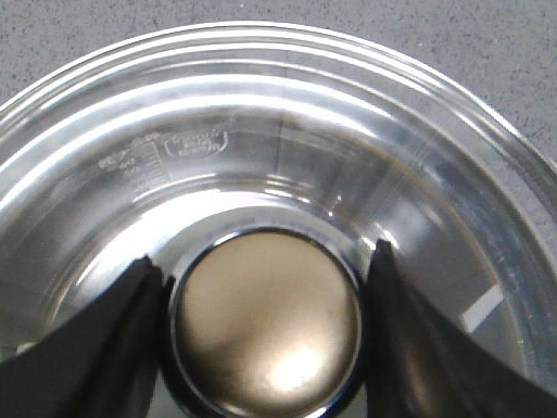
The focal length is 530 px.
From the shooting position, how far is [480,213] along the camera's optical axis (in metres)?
0.207

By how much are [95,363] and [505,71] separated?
38.8cm

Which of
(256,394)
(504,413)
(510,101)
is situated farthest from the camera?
(510,101)

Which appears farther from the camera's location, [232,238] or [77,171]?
[77,171]

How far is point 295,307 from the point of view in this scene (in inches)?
4.30

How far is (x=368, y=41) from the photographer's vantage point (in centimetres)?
39.6

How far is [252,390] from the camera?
4.10 inches

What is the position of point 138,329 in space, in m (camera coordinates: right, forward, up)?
(-0.026, 0.099, -0.022)

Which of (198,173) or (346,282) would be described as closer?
(346,282)

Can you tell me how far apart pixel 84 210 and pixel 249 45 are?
92 mm

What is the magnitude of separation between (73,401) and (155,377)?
4.6 centimetres

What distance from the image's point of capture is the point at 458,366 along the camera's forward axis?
8.1 cm

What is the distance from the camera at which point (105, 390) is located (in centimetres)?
8.3

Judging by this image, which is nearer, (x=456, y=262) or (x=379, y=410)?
(x=379, y=410)

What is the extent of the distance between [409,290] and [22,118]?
14.2 cm

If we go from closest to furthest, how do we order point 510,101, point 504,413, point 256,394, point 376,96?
point 504,413, point 256,394, point 376,96, point 510,101

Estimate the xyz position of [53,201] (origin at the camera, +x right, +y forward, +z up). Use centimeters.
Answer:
(-8.4, 20.1, 0.3)

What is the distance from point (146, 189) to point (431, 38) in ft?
0.907

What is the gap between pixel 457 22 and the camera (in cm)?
40.6

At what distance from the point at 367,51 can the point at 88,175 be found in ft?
0.369

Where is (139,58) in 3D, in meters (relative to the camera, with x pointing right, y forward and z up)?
(-0.047, 0.179, 0.051)

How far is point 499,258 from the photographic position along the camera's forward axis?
20.5 centimetres

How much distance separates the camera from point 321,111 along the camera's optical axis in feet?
0.669
